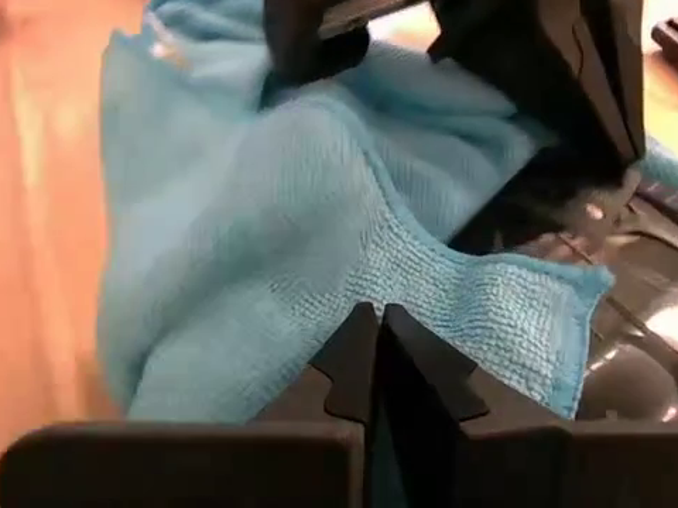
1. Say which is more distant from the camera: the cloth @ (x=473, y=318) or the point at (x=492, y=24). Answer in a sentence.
Of the cloth @ (x=473, y=318) and the point at (x=492, y=24), the more distant from the viewpoint is the point at (x=492, y=24).
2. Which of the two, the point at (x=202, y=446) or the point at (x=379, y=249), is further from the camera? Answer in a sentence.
Ranking the point at (x=202, y=446) and the point at (x=379, y=249) by depth, the farther comes out as the point at (x=379, y=249).
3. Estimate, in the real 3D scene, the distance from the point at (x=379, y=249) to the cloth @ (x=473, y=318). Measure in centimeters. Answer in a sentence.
Measured in 3D, the distance from the point at (x=379, y=249) to the cloth @ (x=473, y=318) is 3 cm.
